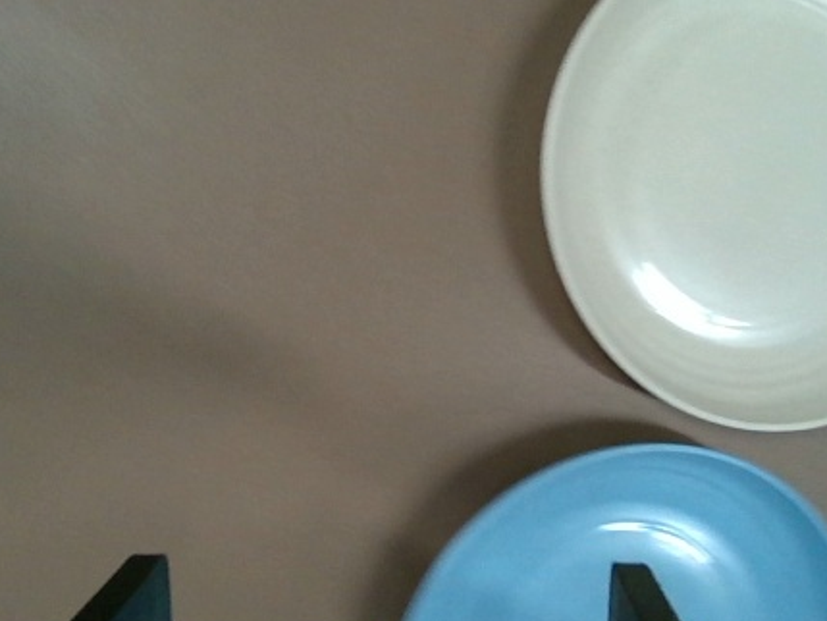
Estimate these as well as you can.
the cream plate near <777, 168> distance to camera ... 31 centimeters
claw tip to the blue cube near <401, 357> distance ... Can't see any blue cube
